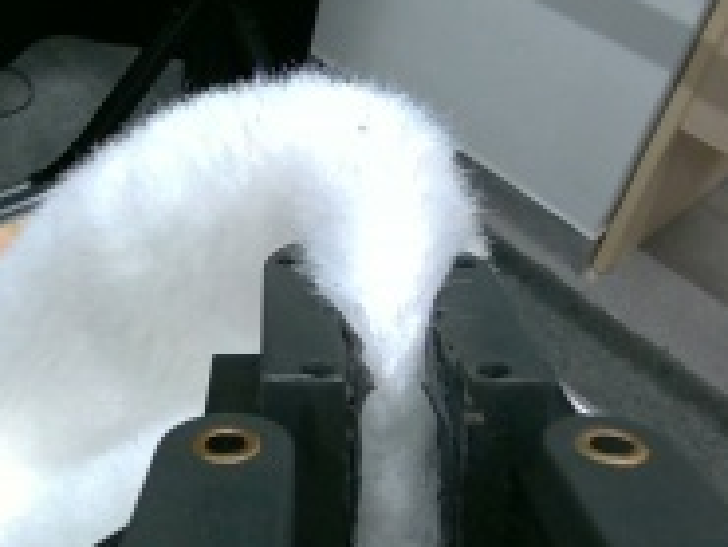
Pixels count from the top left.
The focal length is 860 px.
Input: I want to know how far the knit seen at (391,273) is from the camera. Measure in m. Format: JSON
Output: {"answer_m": 0.10}
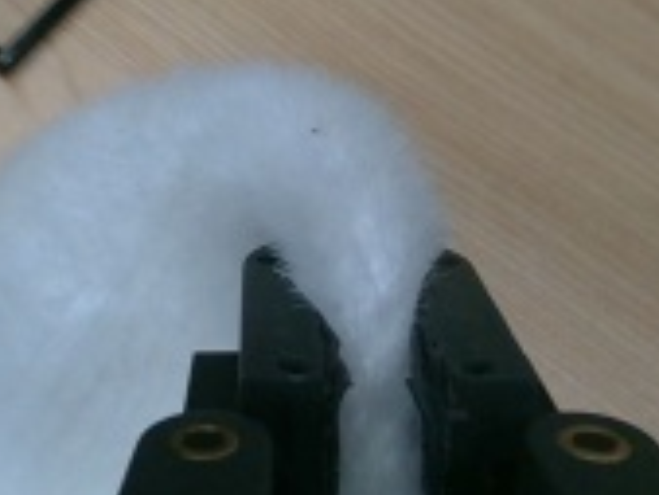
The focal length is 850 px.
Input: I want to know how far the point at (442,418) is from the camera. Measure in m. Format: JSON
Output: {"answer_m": 0.08}
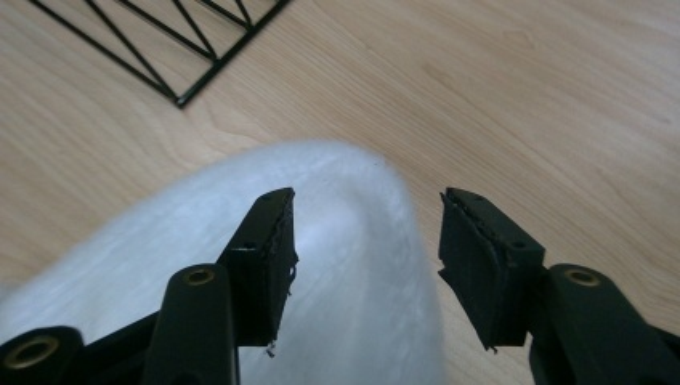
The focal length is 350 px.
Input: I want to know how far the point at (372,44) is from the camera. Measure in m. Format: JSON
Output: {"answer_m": 0.22}
